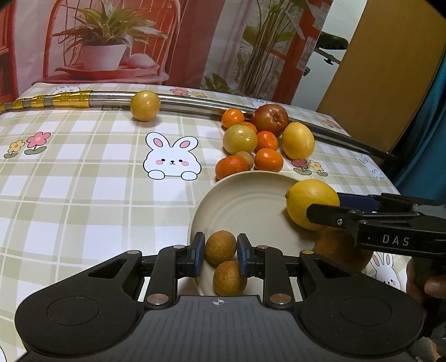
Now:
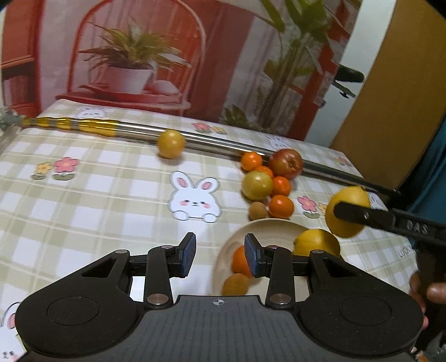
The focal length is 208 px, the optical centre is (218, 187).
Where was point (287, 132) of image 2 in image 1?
[271, 98]
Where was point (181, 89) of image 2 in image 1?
[158, 61]
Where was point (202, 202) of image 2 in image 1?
[180, 160]
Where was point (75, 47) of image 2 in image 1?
[48, 32]
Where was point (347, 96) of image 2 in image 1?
[332, 63]
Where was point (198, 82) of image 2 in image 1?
[175, 52]
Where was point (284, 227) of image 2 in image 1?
[272, 180]
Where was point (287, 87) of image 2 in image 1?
[268, 52]
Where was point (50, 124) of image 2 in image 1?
[24, 105]
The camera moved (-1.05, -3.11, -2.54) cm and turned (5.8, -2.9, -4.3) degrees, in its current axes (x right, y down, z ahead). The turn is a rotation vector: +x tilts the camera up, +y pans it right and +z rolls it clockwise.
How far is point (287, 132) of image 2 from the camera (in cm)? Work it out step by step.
Match in image 1: (271, 98)
Lens distortion: too large to triangulate
Depth by eye ≈ 78.9 cm
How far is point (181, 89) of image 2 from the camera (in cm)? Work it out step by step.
Match in image 1: (158, 61)
Lens distortion: too large to triangulate
Depth by eye ≈ 60.7 cm
